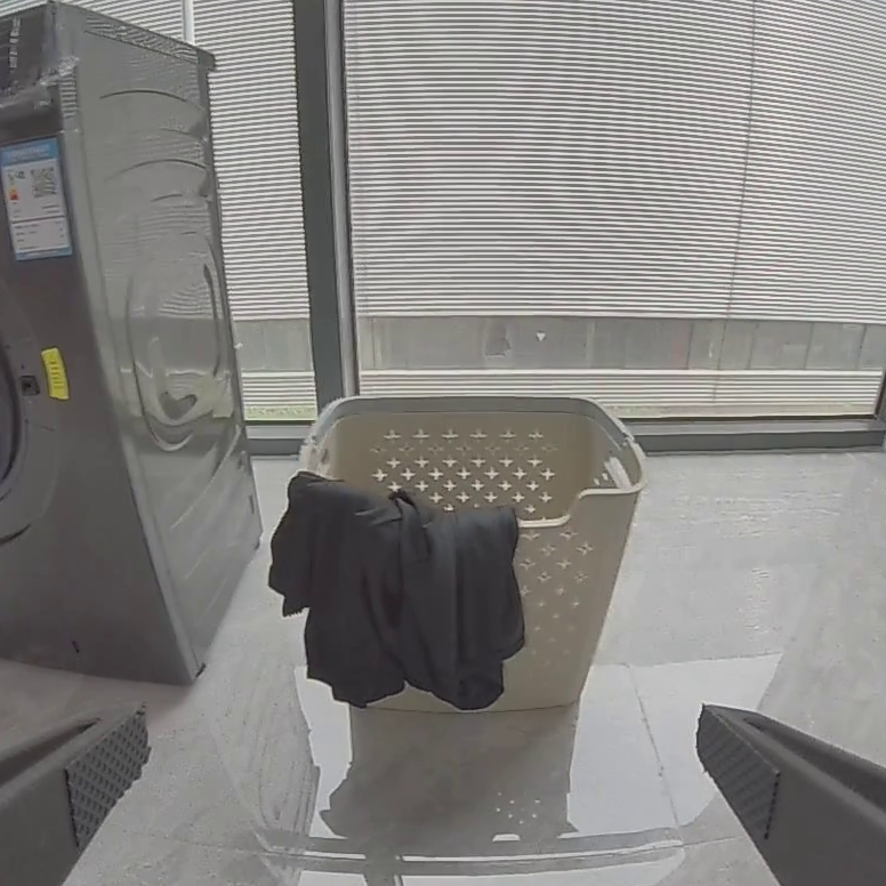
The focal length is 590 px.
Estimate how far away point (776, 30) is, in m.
1.04
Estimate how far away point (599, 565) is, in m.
0.63
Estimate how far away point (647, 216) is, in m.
1.25
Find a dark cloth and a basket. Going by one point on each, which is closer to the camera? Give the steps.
Dark cloth: pixel (409, 594), depth ≈ 56.6 cm
Basket: pixel (554, 460), depth ≈ 83.3 cm
Comparison: 56.6 < 83.3
Closer to the camera: dark cloth
